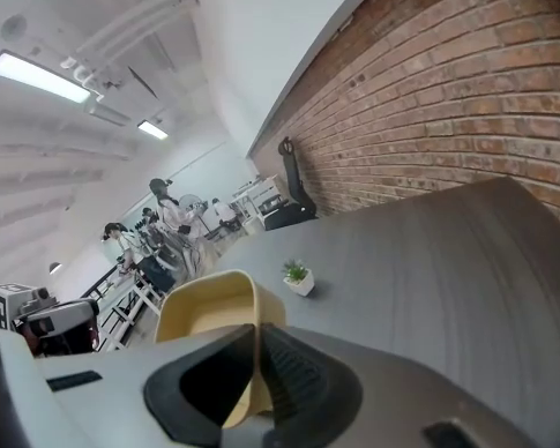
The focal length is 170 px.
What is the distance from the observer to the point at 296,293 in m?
0.400

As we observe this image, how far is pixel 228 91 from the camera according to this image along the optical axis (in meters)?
2.105

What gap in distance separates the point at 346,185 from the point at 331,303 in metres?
1.167

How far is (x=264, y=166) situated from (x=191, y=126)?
2.547 m

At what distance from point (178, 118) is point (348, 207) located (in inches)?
175.13

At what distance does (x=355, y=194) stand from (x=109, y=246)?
20.082ft

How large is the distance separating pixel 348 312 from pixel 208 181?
487.3cm

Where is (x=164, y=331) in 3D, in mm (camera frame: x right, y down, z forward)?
(-126, 118, 145)

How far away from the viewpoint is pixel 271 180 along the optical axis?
2.148 metres

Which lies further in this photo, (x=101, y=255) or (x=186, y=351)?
(x=101, y=255)

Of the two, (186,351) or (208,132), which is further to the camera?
(208,132)

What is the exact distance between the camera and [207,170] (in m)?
4.433

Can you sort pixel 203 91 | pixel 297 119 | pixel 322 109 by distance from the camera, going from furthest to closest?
pixel 203 91
pixel 297 119
pixel 322 109

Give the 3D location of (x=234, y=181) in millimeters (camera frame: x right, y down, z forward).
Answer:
(-1228, -1184, 4671)

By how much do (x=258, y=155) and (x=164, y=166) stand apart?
2.718 meters

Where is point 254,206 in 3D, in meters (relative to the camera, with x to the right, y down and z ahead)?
(-0.313, -0.226, 2.147)

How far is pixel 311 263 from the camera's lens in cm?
47.5

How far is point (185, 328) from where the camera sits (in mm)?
161

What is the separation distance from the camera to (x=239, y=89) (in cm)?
169.0

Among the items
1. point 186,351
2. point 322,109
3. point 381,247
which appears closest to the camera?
point 186,351

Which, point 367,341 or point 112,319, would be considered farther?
point 112,319

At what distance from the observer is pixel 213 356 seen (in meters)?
0.061

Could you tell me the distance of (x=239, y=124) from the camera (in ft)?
9.012
